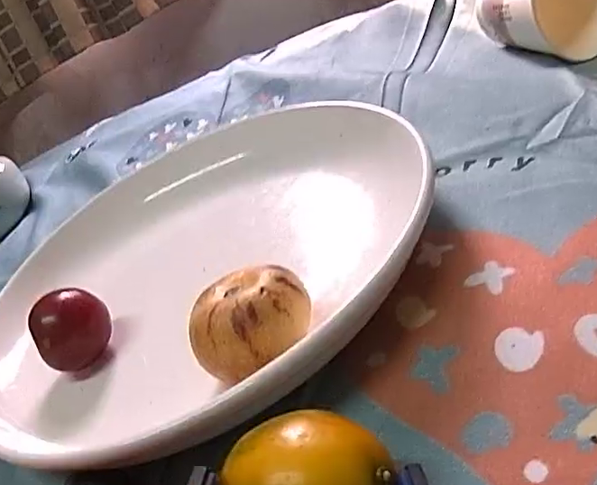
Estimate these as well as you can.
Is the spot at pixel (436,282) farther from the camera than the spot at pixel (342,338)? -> yes
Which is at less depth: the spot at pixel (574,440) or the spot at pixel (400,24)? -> the spot at pixel (574,440)
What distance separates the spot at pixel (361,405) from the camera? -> approximately 17.7 cm
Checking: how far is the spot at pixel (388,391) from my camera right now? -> approximately 17.7 cm
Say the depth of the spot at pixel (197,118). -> approximately 50.5 cm
